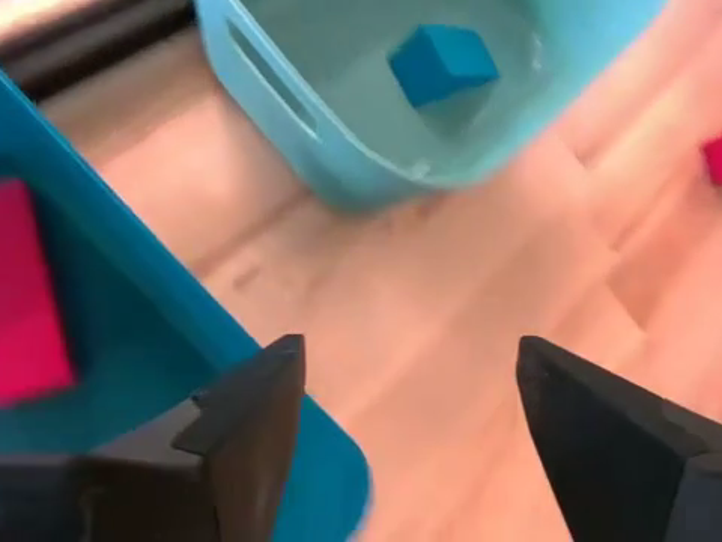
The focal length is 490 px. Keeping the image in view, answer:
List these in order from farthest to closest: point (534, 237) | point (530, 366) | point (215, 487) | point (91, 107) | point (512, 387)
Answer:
point (534, 237)
point (512, 387)
point (91, 107)
point (530, 366)
point (215, 487)

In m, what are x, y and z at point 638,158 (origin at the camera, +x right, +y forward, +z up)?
(0.178, 0.306, 0.072)

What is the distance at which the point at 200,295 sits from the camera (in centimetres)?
14.2

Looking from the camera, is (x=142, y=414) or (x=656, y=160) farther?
(x=656, y=160)

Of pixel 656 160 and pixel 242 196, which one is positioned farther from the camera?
pixel 656 160

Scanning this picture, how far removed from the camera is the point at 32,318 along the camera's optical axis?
170 mm

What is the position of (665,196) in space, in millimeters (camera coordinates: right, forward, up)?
(197, 307, 48)

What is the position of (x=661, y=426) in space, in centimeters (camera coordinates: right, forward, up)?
(4.1, 6.5, -2.1)

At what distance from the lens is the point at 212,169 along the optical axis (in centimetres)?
21.9

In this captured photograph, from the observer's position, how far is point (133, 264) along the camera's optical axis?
19.1 centimetres

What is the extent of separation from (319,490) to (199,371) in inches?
2.65

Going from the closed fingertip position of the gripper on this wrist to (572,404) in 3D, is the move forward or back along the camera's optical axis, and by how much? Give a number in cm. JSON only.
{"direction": "back", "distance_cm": 2.7}

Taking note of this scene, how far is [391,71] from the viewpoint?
254mm

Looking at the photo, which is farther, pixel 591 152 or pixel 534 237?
pixel 591 152

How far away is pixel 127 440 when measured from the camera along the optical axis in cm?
6.3

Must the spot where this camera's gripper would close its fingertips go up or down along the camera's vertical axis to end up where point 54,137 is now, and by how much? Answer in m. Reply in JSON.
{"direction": "up", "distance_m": 0.057}

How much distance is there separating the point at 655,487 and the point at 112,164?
0.215 m

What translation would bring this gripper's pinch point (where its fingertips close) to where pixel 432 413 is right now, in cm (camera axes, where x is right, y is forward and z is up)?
(2.0, 11.7, -4.6)

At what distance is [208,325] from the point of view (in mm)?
173

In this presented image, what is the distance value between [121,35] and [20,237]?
9.1 cm

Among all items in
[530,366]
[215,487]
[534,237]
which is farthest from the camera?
[534,237]

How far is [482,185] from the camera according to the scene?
0.263 metres

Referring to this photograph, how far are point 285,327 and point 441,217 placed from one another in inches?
3.87

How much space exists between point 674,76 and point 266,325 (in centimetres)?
33.1

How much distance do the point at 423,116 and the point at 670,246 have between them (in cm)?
18.0

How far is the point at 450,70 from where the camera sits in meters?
0.236

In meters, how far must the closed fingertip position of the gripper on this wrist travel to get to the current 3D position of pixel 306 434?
0.085
